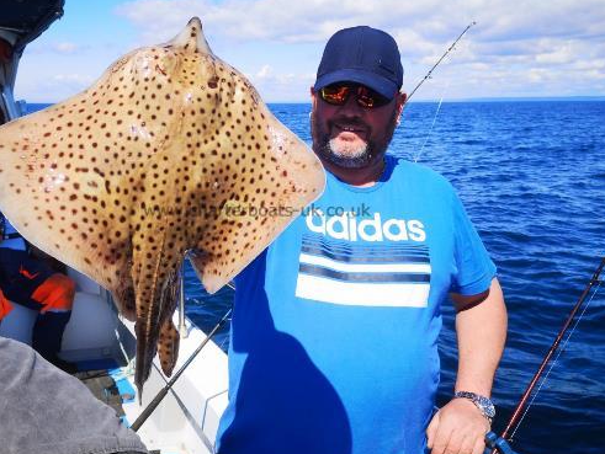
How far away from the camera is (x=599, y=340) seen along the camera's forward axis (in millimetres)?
10416

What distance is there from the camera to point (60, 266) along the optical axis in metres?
6.48

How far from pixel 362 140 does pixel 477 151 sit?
3758 cm

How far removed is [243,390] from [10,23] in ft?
17.4

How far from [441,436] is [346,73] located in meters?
1.80

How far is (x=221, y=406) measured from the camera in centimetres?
421

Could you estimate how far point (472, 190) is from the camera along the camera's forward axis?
23.4 m

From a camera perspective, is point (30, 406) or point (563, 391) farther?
point (563, 391)

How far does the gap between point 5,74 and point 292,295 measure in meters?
6.43

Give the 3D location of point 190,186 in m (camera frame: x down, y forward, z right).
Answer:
(-0.14, 1.75, -0.39)

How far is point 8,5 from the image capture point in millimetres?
4913

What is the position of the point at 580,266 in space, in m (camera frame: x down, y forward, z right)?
(0.99, 13.79, 7.07)

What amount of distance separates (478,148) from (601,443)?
34.9 meters

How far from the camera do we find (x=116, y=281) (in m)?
1.76

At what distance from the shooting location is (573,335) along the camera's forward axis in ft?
34.8

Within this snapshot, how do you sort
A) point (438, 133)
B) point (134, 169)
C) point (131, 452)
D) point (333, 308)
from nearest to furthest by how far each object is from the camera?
point (134, 169) < point (131, 452) < point (333, 308) < point (438, 133)

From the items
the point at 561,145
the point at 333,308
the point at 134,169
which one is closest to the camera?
the point at 134,169

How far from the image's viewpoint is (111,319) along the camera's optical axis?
659 centimetres

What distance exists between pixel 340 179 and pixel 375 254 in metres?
0.46

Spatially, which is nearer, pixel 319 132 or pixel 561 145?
pixel 319 132

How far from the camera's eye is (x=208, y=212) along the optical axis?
72.2 inches

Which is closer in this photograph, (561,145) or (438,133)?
(561,145)

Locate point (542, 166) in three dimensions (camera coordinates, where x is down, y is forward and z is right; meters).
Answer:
(-3.53, 30.81, 13.80)
